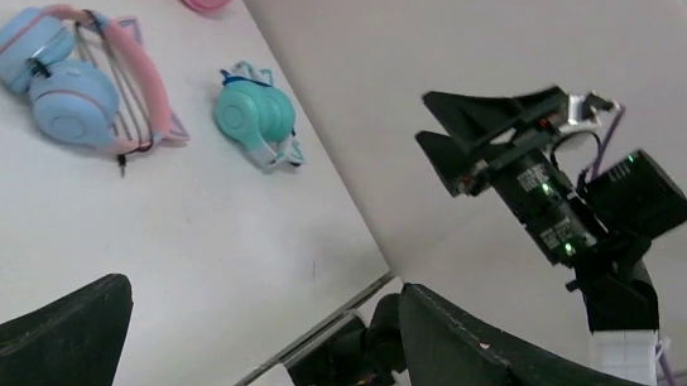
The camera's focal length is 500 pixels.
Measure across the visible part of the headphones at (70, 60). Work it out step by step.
Real size ≈ 16.4 cm
Edge pixels: (46, 7), (113, 153)
Size in the image = √((113 − 46)² + (153 − 7)²) = 161 px
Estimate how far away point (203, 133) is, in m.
0.70
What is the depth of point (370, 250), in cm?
90.1
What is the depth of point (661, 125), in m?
0.66
